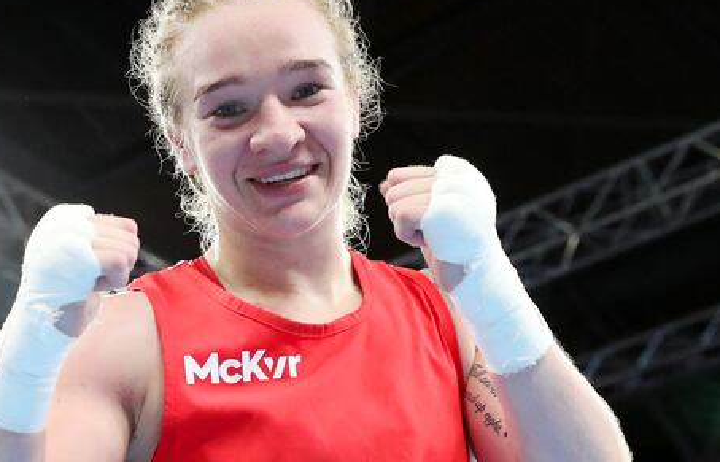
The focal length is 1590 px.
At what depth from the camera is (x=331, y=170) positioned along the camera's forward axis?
1.95 meters

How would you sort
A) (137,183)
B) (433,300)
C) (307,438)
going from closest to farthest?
1. (307,438)
2. (433,300)
3. (137,183)

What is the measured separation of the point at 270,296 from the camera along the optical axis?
2.00m

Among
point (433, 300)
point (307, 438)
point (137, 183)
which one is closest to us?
point (307, 438)

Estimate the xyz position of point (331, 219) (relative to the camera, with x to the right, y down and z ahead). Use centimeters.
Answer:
(-4, -1, 206)

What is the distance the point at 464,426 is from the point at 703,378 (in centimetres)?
838

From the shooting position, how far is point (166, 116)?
6.83ft

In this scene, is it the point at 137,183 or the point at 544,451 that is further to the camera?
the point at 137,183

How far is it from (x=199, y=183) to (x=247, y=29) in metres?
0.28

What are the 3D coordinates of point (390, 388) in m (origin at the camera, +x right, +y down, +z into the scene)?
(0.04, 0.19, 1.87)

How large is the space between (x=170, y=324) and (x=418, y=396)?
1.02ft

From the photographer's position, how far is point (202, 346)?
1.87m

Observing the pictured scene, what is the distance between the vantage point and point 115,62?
26.8ft

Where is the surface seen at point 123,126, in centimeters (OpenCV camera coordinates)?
(-129, -57, 862)

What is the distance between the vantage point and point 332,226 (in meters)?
2.06

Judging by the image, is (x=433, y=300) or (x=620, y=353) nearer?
(x=433, y=300)

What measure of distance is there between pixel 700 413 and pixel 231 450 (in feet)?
29.8

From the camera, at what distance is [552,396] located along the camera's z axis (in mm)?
1785

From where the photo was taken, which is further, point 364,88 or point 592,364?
point 592,364

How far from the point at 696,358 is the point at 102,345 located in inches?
291

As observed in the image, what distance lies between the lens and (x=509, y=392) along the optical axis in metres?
1.79

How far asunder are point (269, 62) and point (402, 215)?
273 mm

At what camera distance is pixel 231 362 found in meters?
1.86
